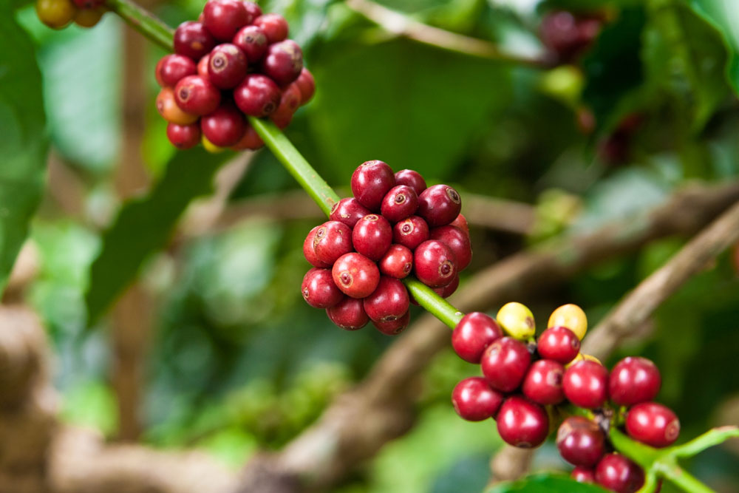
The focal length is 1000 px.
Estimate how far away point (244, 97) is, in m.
0.310
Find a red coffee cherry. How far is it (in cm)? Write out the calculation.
Pixel: (474, 335)
Edge pixels: (457, 354), (491, 317)
Apparent size = √((491 − 457)² + (354 − 317)²) = 50 px
True size ≈ 1.3 cm
Distance from the camera = focal length × true size / apparent size = 1000 × 1.3 / 50 = 26.0 cm
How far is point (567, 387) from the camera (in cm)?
25.0
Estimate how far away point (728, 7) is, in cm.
35.6
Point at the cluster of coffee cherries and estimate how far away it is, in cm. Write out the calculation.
Pixel: (384, 247)
Edge pixels: (315, 307), (451, 187)
Apparent size = √((451 − 315)² + (307 − 187)²) = 181 px
True size ≈ 5.0 cm
Distance from the camera = focal length × true size / apparent size = 1000 × 5.0 / 181 = 27.6 cm
